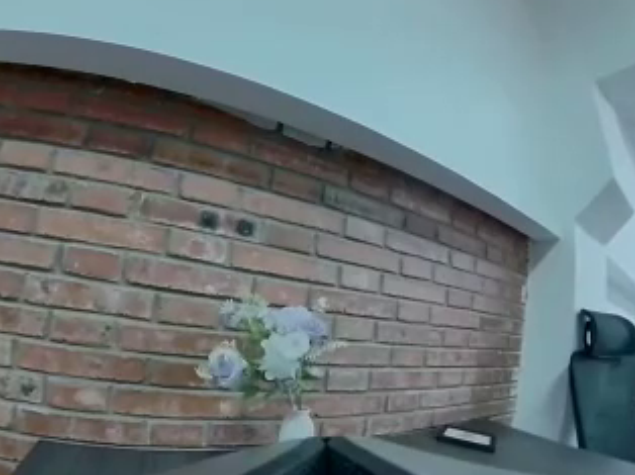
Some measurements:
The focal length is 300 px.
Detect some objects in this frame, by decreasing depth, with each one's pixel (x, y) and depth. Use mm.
- small black box: [456, 435]; 702 mm
- white flower vase: [298, 425]; 478 mm
- purple white flower bouquet: [276, 350]; 413 mm

